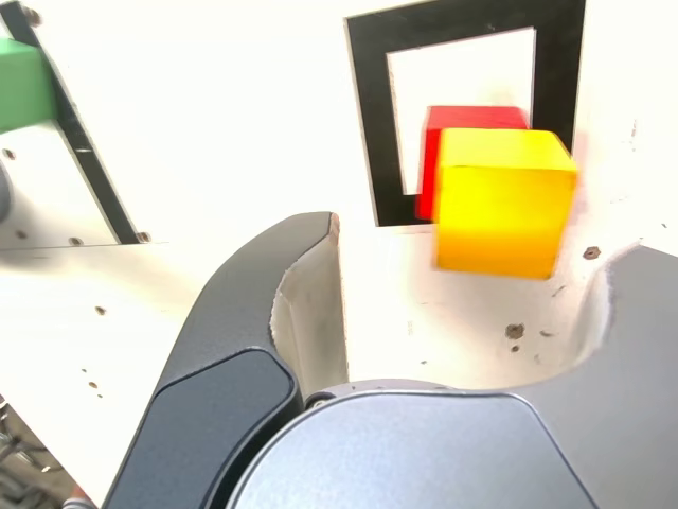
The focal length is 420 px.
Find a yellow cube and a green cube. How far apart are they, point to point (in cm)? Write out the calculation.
Yellow cube: pixel (498, 203), depth ≈ 12.6 cm
Green cube: pixel (21, 86), depth ≈ 22.5 cm
Difference in the image plane ≈ 23.5 cm
Depth difference = 22.5 − 12.6 = 9.9 cm
Straight-line distance = √(difference in the image plane² + depth difference²) = √(23.5² + 9.9²) = 25.5 cm
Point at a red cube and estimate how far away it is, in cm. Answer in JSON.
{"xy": [466, 119], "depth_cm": 17.2}
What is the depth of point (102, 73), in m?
0.229
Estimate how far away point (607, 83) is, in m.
0.174
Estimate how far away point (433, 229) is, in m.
0.230
